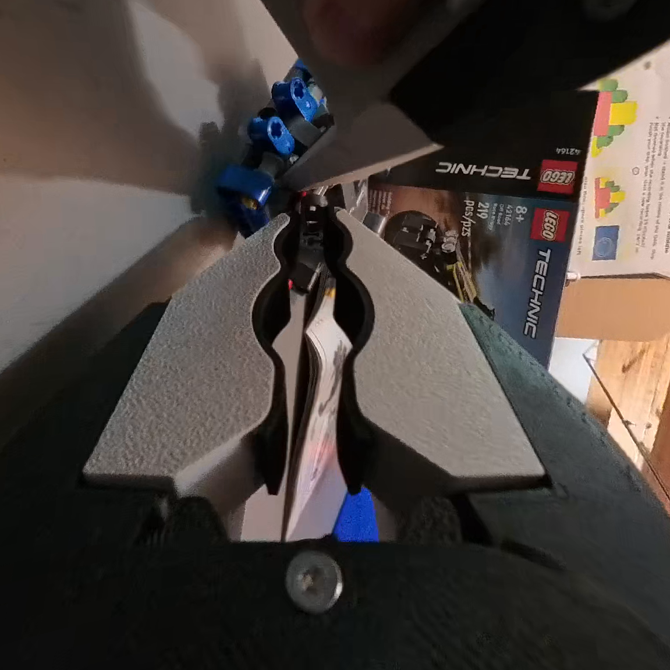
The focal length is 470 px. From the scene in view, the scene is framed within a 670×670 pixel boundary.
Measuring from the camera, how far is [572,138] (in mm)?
277

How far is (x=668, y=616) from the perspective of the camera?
0.192 feet

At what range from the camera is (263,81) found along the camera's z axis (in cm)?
15.0

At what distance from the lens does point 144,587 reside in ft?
0.18

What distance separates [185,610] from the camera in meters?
0.05

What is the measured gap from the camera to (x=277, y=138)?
126 mm

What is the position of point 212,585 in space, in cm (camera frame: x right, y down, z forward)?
(-1.3, 2.5, 5.4)

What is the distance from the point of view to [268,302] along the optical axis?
0.320 feet

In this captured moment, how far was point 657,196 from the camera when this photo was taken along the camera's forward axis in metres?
0.41

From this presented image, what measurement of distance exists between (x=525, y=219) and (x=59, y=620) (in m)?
0.31

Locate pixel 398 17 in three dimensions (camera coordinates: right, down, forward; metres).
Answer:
(0.010, -0.053, 0.069)

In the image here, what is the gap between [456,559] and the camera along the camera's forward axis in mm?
58

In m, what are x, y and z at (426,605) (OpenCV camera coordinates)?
(0.009, 0.026, 0.054)
